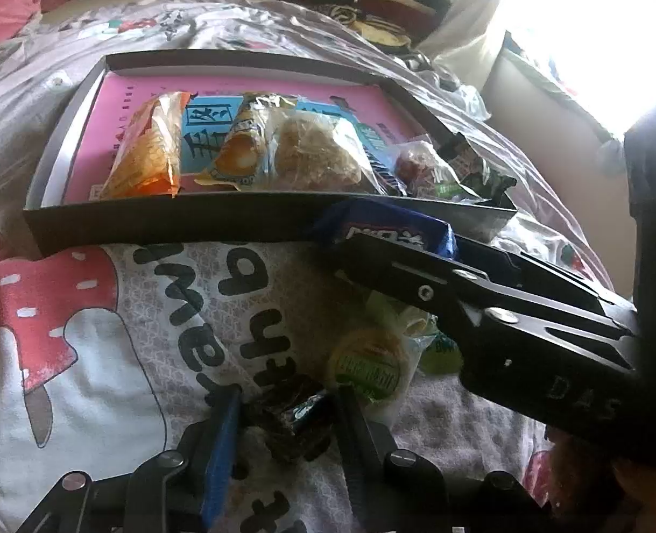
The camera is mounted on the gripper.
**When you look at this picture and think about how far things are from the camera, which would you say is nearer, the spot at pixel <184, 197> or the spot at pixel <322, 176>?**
the spot at pixel <184, 197>

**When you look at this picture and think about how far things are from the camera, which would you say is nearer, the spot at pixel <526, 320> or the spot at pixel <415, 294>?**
the spot at pixel <526, 320>

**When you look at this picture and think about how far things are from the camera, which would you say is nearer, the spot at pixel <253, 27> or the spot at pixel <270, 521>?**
the spot at pixel <270, 521>

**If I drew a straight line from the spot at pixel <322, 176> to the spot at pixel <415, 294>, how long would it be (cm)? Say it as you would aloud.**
nine centimetres

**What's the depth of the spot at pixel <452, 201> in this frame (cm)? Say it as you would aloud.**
nineteen centimetres

